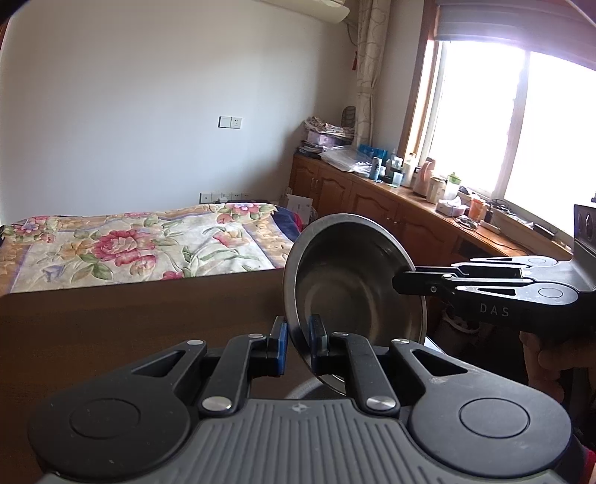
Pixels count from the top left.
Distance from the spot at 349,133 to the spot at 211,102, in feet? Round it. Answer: Around 3 feet.
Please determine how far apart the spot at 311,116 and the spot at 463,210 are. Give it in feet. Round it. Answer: Around 5 feet.
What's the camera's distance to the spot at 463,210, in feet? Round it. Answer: Around 4 feet.
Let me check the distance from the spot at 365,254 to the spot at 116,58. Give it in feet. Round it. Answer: Around 7 feet.
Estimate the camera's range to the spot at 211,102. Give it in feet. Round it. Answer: Around 5 feet.
